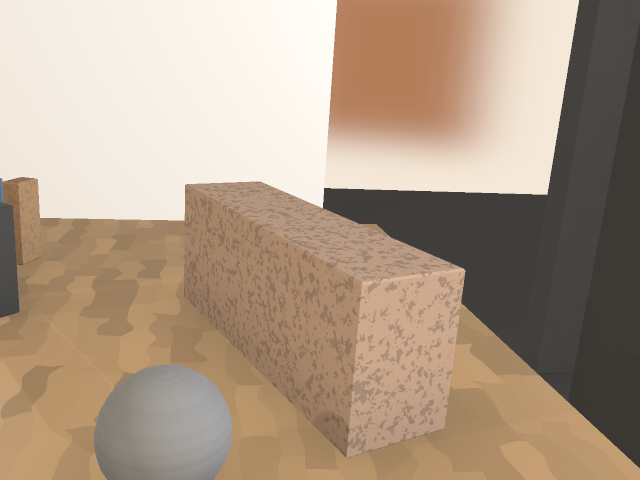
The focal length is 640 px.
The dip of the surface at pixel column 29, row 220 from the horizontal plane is 90°.
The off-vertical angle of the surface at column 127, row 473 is 1°.
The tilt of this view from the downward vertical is 75°.
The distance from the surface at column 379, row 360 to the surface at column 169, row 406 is 7.7 centimetres.
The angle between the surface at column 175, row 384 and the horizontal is 19°.
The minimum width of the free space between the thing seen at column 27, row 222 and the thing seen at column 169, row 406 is 23.5 centimetres.
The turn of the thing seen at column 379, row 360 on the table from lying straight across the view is 59°.
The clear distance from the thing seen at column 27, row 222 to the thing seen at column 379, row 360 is 11.9 centimetres.
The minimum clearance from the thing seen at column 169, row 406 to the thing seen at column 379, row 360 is 4.2 centimetres.
